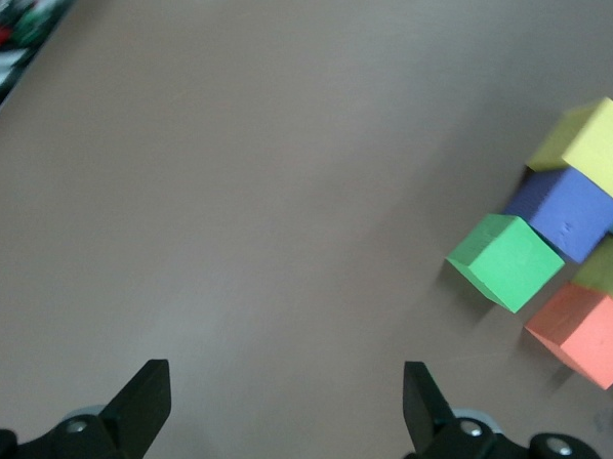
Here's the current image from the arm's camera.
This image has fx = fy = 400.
Question: How far does the camera sit from point (240,308)? Answer in inches.
Answer: 16.1 inches

Question: Distance of point (10,291) relative to point (528,403)? Answer in inches.
Answer: 21.8 inches

Question: Please tell me the depth of point (250,127) as seen from the camera. Answer in inches.
Answer: 15.5 inches

Question: point (225,98) or point (600,182) nearer to camera
Answer: Point (600,182)

Question: Need depth of point (528,403) from the camera. Answer in inches.
Answer: 16.1 inches

Question: For this image, is point (140,223) less than 39 inches away from the camera? (Y/N)
Answer: Y

Question: How far from the camera would you say point (10,291) is? Answer in inches.
Answer: 16.3 inches

